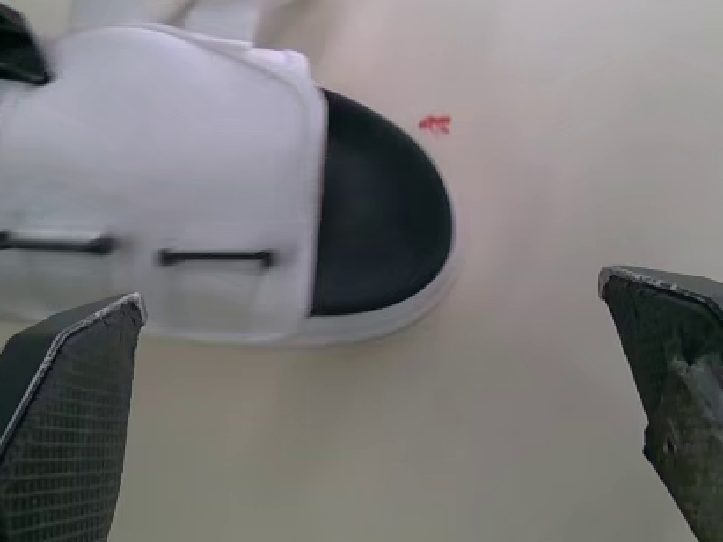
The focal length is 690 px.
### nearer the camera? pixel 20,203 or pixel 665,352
Pixel 665,352, it seems.

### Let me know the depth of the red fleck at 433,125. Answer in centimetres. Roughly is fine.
24 cm or so.

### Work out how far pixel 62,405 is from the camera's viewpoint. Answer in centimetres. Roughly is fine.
Looks like 7 cm.

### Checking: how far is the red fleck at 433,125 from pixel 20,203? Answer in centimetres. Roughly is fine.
Around 14 cm.

